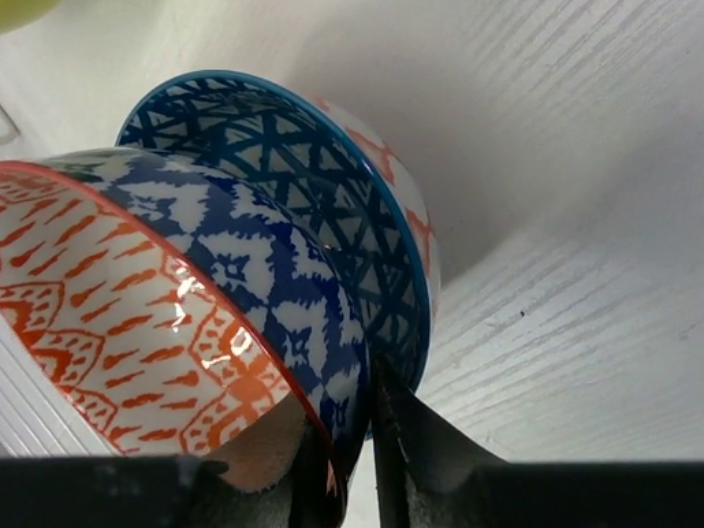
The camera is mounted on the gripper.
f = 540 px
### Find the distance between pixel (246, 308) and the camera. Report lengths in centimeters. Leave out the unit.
9.1

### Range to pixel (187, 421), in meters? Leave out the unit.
0.176

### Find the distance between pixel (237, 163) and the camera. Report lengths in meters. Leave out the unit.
0.170

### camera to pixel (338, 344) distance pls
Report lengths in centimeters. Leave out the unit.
10.5

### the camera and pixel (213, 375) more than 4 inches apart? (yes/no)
Yes.

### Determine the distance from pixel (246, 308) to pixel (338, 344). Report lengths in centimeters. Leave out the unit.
2.3

